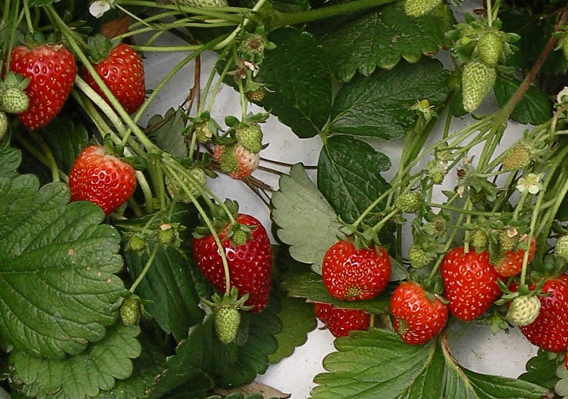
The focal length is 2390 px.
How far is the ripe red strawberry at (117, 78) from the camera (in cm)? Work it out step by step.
Opposite edges: (104, 57), (139, 108)
Real span ≈ 3.0 cm
Apparent span = √((139 - 104)² + (108 - 57)²) = 62 px
Distance = focal length × real span / apparent span = 2390 × 3.0 / 62 = 115.6 cm
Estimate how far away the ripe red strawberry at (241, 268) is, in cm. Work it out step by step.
Opposite edges: (251, 215), (251, 311)
Real span ≈ 4.6 cm
Apparent span = 311 - 215 = 96 px
Distance = focal length × real span / apparent span = 2390 × 4.6 / 96 = 114.5 cm
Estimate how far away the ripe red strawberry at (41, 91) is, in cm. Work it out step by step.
Opposite edges: (42, 44), (42, 127)
Real span ≈ 3.9 cm
Apparent span = 127 - 44 = 83 px
Distance = focal length × real span / apparent span = 2390 × 3.9 / 83 = 112.3 cm
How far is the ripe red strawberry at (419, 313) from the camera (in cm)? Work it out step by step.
Opposite edges: (413, 282), (413, 345)
Real span ≈ 3.0 cm
Apparent span = 345 - 282 = 63 px
Distance = focal length × real span / apparent span = 2390 × 3.0 / 63 = 113.8 cm
